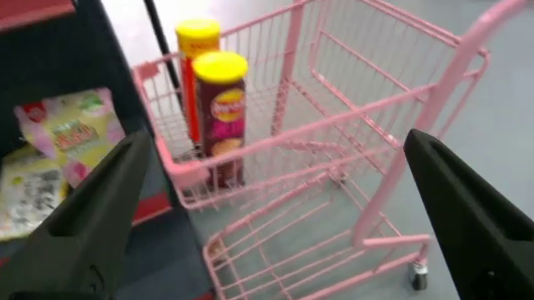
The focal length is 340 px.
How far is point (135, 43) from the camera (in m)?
2.03
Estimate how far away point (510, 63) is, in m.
1.73
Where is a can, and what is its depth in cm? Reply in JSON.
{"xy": [198, 30], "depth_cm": 50.6}
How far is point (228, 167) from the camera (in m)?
0.51
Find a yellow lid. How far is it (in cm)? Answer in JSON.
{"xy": [219, 65], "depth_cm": 42.2}
